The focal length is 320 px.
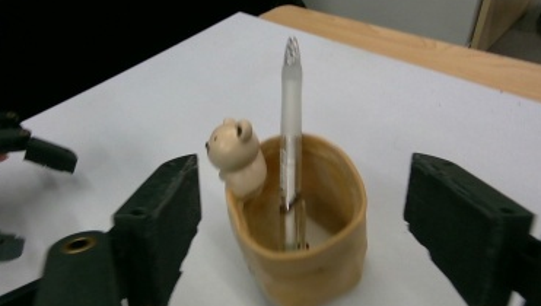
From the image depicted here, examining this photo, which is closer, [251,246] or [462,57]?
[251,246]

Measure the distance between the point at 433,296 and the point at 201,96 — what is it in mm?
299

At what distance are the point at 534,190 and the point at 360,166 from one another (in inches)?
4.59

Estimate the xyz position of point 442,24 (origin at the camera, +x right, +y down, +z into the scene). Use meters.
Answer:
(0.693, -0.520, 1.258)

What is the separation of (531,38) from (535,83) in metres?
1.408

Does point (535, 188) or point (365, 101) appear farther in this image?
point (365, 101)

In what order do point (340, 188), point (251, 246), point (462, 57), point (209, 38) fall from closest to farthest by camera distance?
point (251, 246) → point (340, 188) → point (462, 57) → point (209, 38)

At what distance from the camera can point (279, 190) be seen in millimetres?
187

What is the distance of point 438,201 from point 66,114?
0.442 metres

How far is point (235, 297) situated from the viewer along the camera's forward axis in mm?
199

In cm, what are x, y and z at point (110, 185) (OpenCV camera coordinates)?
(-14.8, 3.0, 29.4)

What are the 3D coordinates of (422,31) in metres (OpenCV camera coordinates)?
(0.645, -0.518, 1.331)

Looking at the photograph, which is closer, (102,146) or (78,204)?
(78,204)

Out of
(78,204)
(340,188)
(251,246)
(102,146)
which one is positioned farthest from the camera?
(102,146)

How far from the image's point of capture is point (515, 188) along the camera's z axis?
8.52 inches

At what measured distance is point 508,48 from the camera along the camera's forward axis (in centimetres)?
132.4

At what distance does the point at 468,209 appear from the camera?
70 millimetres

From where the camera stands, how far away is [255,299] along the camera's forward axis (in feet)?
0.645

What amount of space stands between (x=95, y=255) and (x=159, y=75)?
0.405 m

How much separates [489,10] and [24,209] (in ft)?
4.735

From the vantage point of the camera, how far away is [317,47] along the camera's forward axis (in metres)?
0.406

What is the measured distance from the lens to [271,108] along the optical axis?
33.0 cm

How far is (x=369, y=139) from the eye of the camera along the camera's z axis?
275 mm
